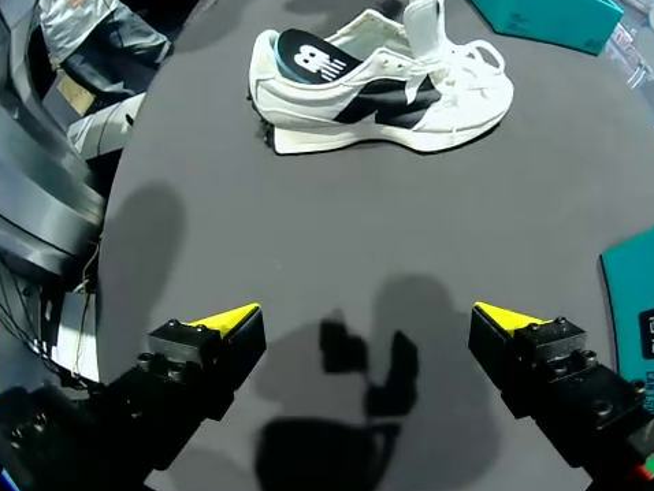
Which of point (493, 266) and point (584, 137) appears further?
point (584, 137)

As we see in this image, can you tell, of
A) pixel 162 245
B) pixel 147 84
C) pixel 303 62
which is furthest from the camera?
pixel 147 84

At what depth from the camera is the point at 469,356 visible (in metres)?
0.224

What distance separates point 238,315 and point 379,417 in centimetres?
18.4

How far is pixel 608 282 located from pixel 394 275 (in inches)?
10.14

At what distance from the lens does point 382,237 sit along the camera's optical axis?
265mm

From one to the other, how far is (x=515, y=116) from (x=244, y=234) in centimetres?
35.5

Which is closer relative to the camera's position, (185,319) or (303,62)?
(303,62)

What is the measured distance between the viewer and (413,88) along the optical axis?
0.751 ft

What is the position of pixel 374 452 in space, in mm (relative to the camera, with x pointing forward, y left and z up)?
(210, -33, -188)

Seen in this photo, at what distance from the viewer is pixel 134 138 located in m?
0.344

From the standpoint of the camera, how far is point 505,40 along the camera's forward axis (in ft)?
1.093

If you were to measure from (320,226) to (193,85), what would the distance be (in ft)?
1.014

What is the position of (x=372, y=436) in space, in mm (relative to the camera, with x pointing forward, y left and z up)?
(215, -33, -172)

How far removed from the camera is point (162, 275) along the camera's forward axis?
27.9 centimetres

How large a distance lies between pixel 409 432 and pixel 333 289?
0.151 m

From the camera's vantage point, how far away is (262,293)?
264 millimetres

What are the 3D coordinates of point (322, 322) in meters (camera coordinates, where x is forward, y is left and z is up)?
(0.250, 0.005, -0.068)

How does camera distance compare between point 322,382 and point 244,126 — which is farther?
point 244,126

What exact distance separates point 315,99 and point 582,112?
406 mm

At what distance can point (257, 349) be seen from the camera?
11.6cm

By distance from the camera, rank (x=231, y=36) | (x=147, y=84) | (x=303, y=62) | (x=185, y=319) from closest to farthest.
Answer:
(x=303, y=62) → (x=185, y=319) → (x=231, y=36) → (x=147, y=84)

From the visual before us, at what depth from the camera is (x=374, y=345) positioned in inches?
9.41
